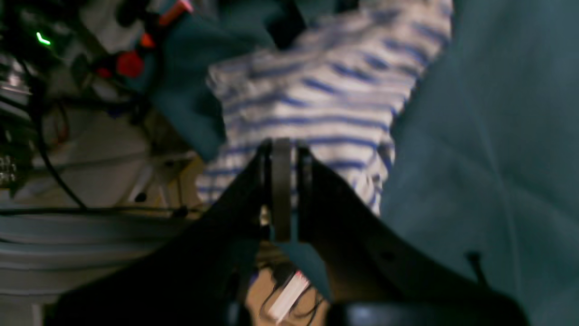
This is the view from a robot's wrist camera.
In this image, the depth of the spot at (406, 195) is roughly 207 millimeters.
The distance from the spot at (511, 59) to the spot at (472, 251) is 159 millimeters.
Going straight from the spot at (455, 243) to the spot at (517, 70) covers 147 millimeters.
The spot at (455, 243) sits 185 millimeters from the camera.
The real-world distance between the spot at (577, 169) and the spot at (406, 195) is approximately 110 millimeters.
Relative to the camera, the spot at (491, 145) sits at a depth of 191 millimeters.
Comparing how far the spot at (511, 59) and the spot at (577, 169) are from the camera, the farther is the spot at (511, 59).
